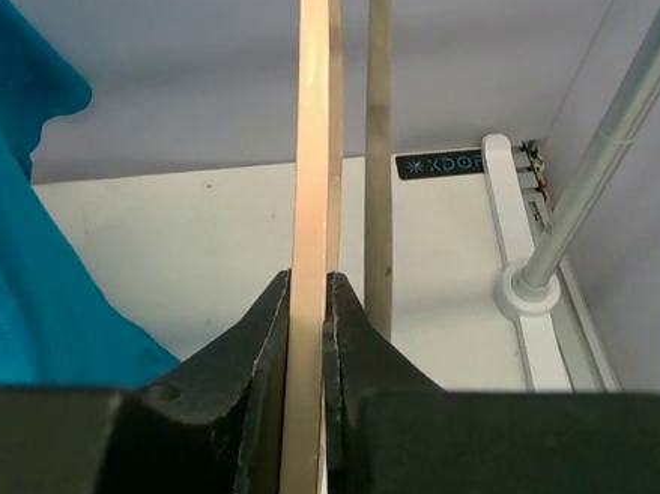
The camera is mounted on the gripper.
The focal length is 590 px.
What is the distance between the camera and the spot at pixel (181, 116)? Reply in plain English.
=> Maybe 58.5 centimeters.
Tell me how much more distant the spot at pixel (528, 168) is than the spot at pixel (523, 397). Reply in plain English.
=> 64.6 centimeters.
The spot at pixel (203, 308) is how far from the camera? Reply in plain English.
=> Estimated at 57.3 centimeters.
